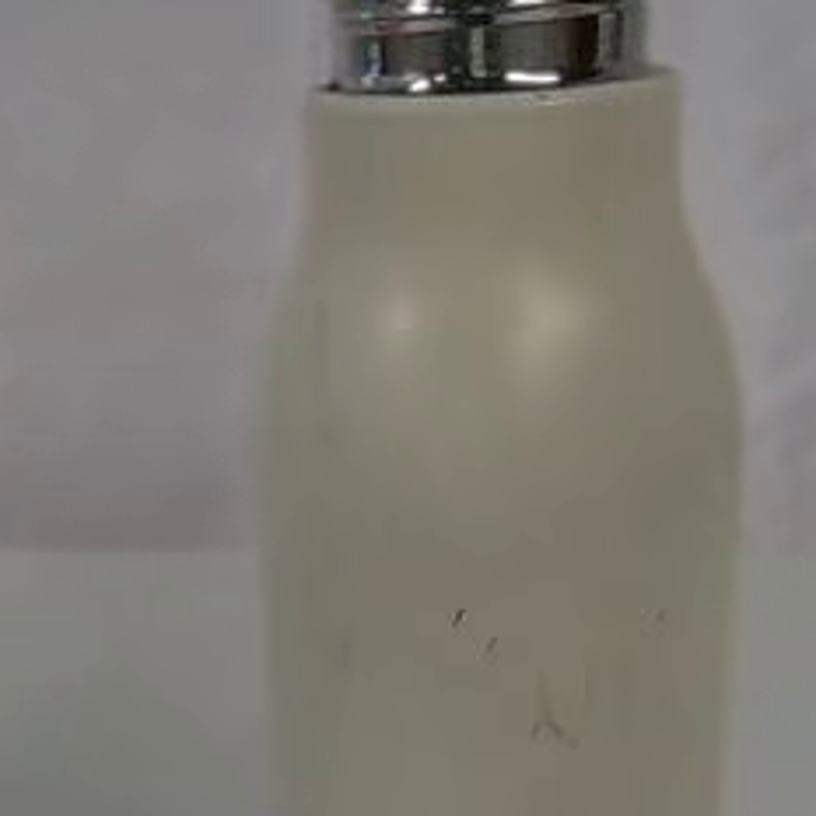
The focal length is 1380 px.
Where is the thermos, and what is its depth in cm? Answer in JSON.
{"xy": [499, 607], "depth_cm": 17.5}
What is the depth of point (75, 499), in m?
0.639
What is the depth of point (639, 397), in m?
0.168
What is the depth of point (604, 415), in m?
0.167
